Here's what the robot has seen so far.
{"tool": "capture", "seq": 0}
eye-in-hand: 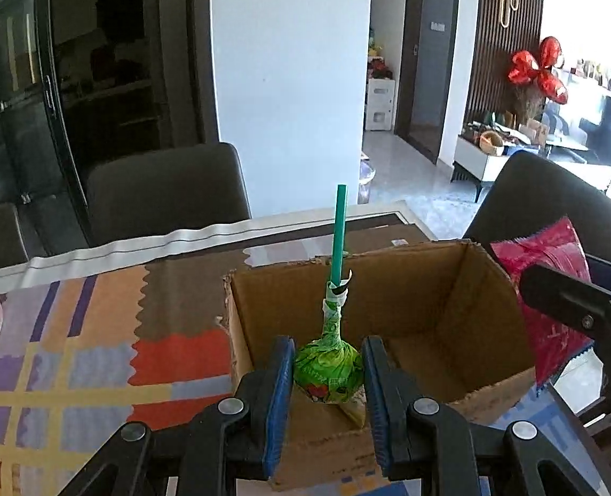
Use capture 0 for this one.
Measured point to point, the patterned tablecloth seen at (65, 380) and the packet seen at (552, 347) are 49.4 cm apart.
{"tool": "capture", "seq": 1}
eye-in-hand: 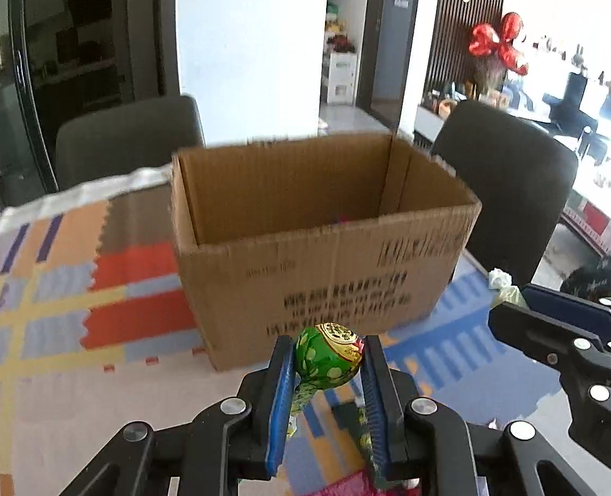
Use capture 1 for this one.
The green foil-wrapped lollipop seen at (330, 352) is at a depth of 10.5 cm.
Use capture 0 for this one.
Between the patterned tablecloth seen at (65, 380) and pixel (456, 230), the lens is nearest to the patterned tablecloth seen at (65, 380).
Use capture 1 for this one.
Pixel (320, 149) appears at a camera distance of 32.1 cm.
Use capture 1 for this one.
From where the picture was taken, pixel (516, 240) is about 63.2 cm away.
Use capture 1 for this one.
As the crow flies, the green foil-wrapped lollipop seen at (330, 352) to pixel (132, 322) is 29.6 cm.
